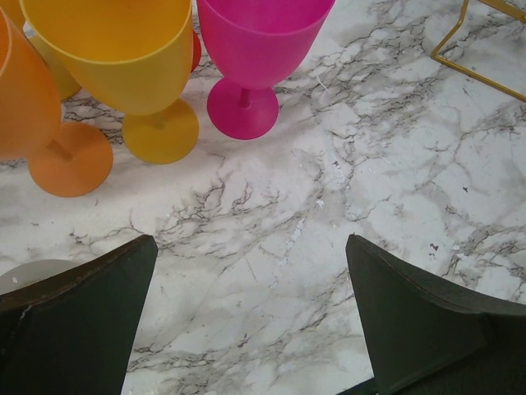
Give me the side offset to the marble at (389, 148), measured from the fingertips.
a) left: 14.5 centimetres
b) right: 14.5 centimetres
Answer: b
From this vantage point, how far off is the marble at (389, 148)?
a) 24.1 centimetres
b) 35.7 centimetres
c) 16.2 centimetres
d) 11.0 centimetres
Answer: b
